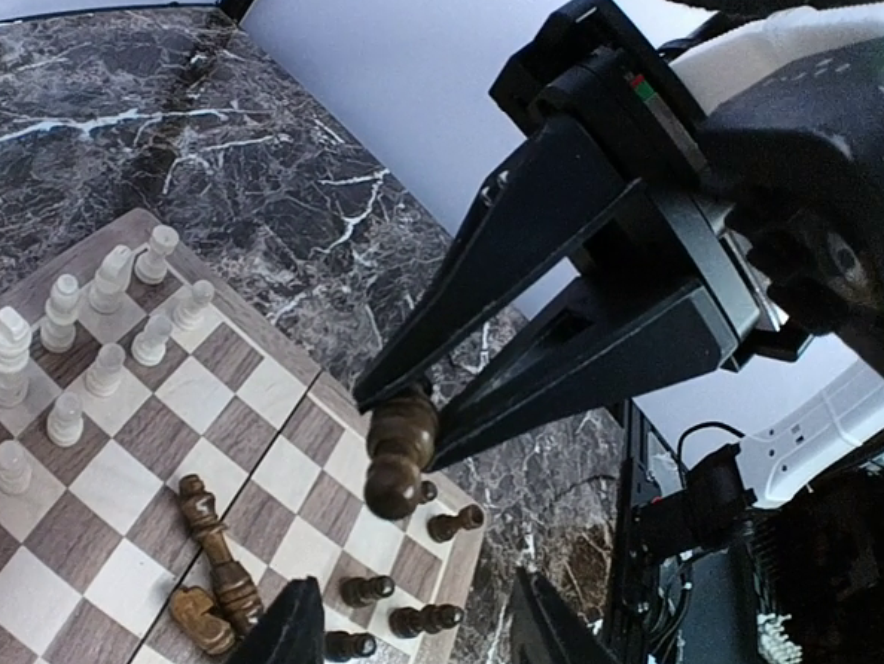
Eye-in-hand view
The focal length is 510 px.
left/right distance from the fingertips to the board @ [63, 572]
Answer in centimeters. Roughly is fine. Spell it out. Answer: left: thirteen centimetres
left/right distance from the fingertips to the dark brown pawn @ [442, 527]
Answer in centimeters. Roughly is fine. Spell it out. Answer: right: two centimetres
Forward distance along the gripper's axis, fingertips to the dark brown pawn @ [442, 527], in centimeters? Roughly is fine. Spell it out. Answer: fourteen centimetres
tcp to the board @ [63, 572] along the approach axis, how far
Answer in centimeters. Roughly is fine. Spell it out. Answer: three centimetres
